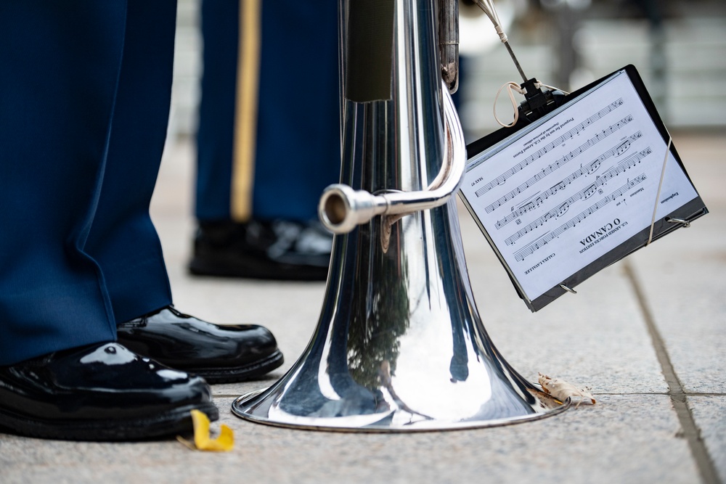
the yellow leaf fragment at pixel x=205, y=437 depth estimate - 1.23 m
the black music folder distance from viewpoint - 1.34 m
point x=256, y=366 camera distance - 1.50 m
